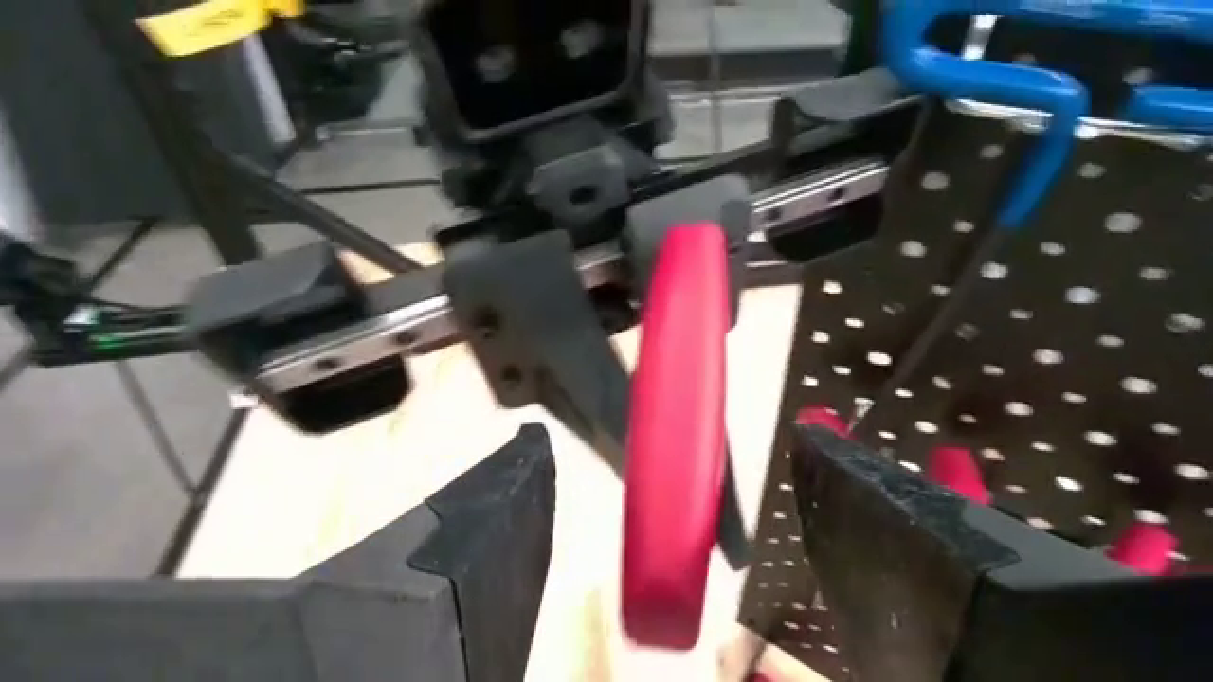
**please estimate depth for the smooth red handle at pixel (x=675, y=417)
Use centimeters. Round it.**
9

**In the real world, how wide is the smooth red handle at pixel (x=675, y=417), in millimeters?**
15

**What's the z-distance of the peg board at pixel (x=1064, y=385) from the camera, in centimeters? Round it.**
21

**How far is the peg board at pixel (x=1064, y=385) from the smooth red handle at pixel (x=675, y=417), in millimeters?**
182

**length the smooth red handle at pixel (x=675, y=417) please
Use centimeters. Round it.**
7

